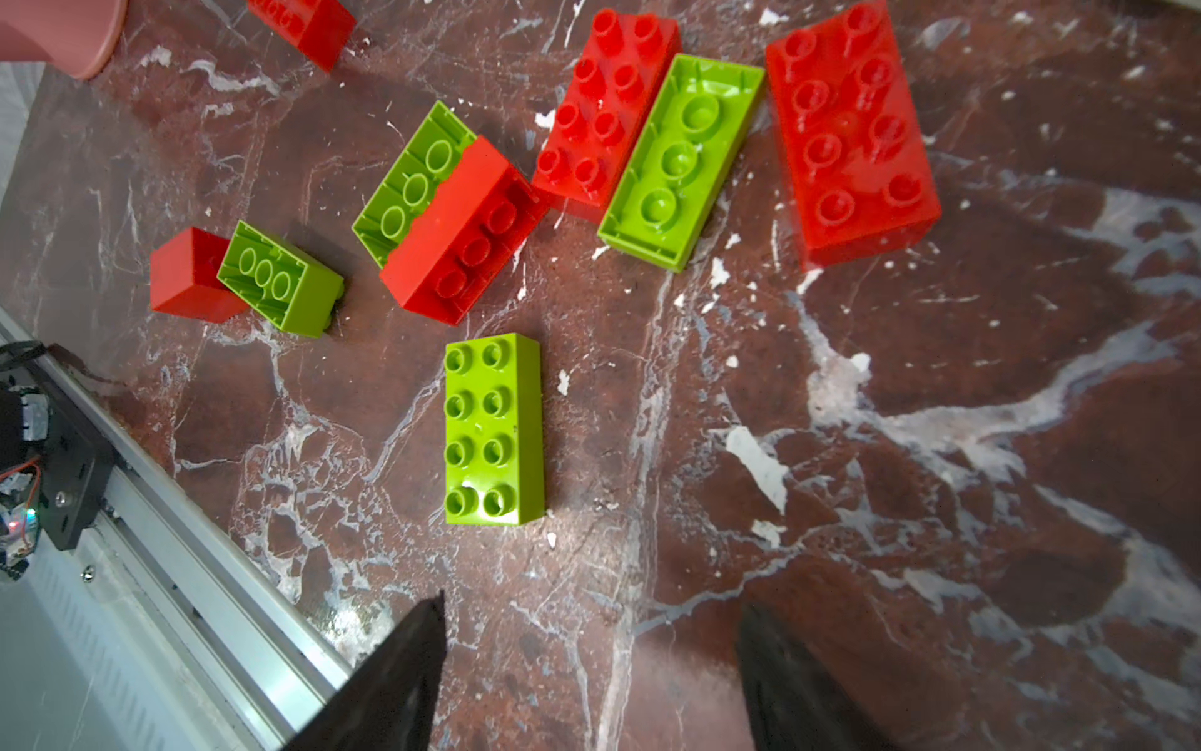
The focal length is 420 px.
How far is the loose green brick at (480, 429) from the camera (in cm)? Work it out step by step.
Physical size ≈ 3.6 cm
Edge pixels: (445, 430), (543, 429)
Size in pixels = √((543 − 445)² + (430 − 429)²) = 98 px
Distance = focal length × physical size ÷ size in pixels = 420 × 3.6 ÷ 98 = 15.4 cm
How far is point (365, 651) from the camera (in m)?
0.187
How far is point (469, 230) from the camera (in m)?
0.156
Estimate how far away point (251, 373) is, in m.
0.238
